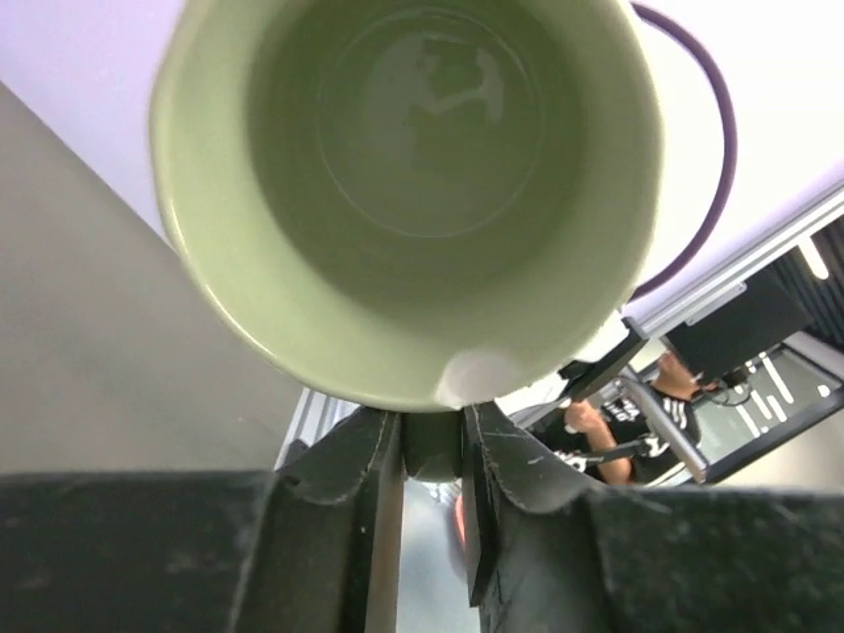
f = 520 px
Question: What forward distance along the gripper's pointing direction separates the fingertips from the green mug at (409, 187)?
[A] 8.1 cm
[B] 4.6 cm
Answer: B

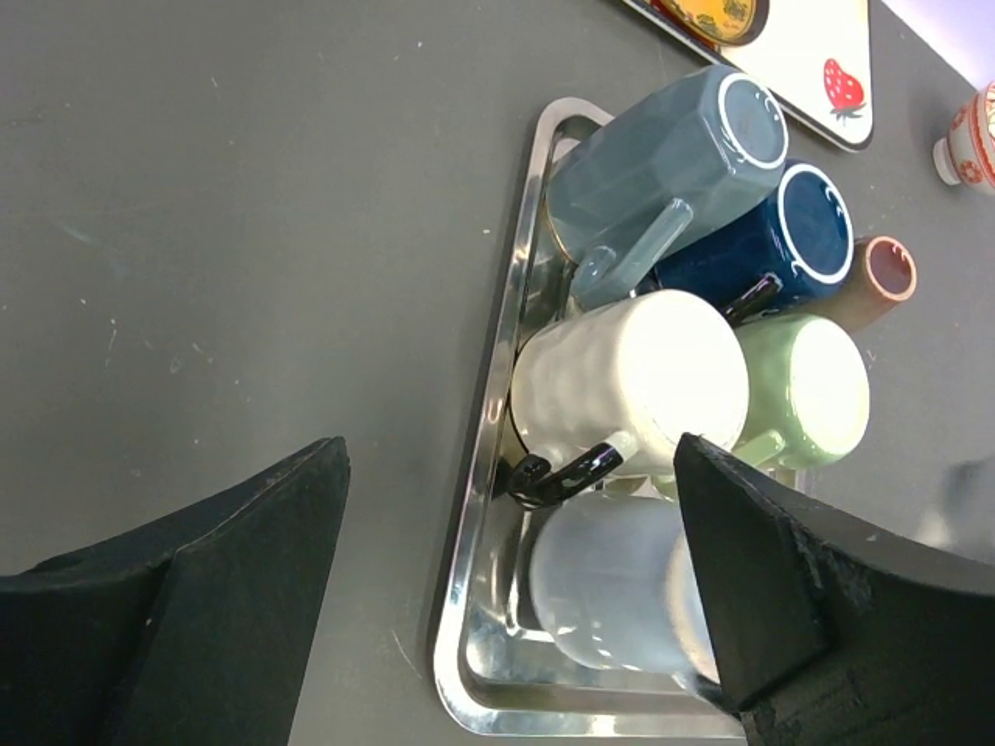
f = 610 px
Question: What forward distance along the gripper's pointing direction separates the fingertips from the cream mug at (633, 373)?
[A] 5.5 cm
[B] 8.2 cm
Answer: B

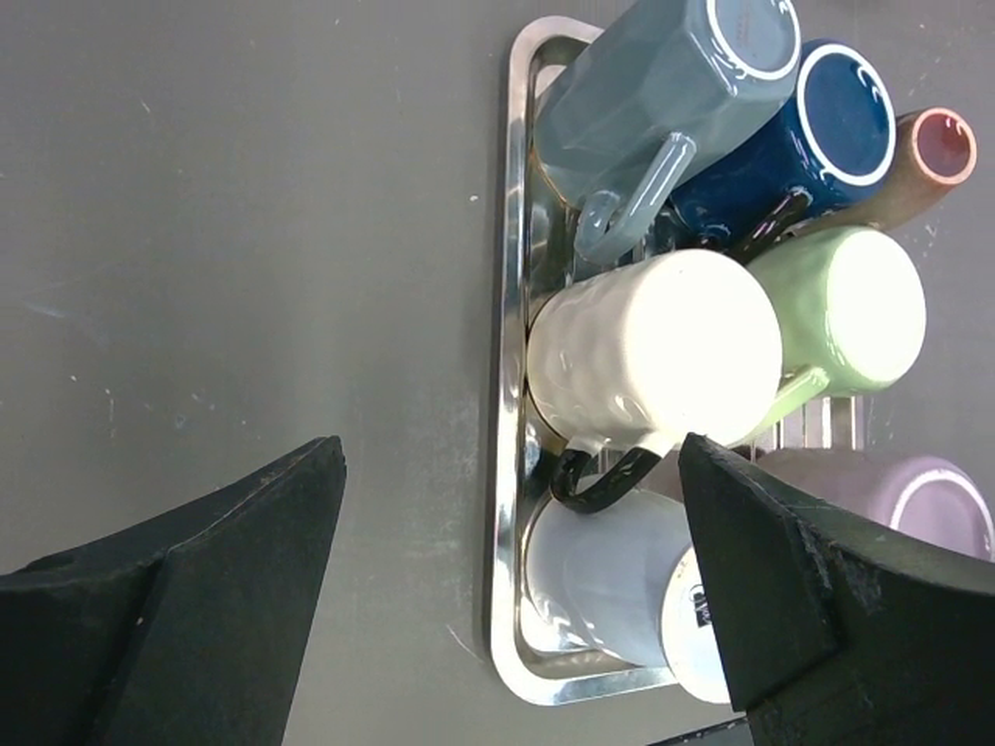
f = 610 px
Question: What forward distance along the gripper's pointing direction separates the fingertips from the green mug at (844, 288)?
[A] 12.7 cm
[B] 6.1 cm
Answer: A

